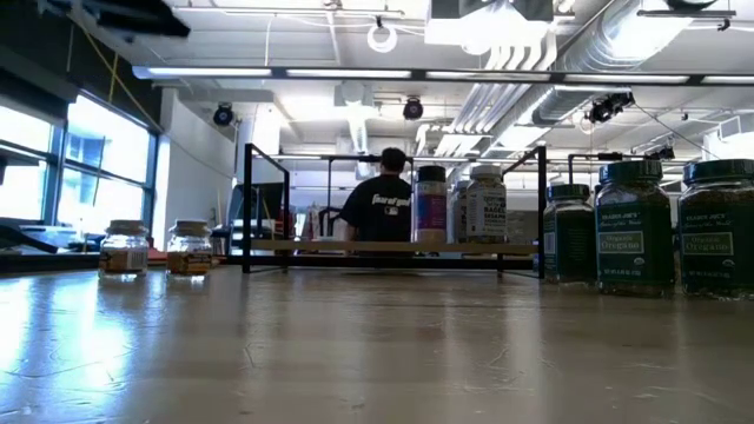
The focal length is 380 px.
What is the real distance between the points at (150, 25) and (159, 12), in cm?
4.8
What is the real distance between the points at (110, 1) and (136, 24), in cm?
5.0
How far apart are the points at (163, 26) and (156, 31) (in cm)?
1.2
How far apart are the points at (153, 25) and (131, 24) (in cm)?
1.9
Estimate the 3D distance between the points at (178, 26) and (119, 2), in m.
0.05
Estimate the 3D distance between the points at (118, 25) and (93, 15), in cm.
5.0
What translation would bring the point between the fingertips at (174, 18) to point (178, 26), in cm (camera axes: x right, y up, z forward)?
-0.6, 0.2, 1.7
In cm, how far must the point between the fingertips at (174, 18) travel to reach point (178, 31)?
1.8
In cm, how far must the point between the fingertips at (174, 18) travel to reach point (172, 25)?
1.9
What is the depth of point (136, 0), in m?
0.27
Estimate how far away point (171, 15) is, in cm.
31.4
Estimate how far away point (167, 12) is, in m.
0.31
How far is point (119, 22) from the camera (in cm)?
31.6
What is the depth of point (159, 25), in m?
0.32
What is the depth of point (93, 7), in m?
0.32
